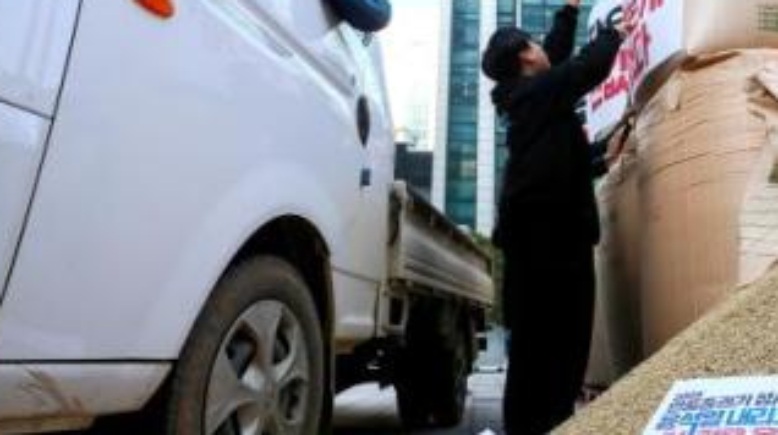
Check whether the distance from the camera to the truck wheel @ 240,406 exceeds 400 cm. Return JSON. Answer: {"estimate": false}
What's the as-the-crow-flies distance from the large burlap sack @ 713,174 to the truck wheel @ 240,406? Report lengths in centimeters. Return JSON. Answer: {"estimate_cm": 172}
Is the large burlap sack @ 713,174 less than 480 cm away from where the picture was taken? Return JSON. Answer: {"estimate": true}
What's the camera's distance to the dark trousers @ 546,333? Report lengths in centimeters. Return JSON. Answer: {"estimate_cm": 351}
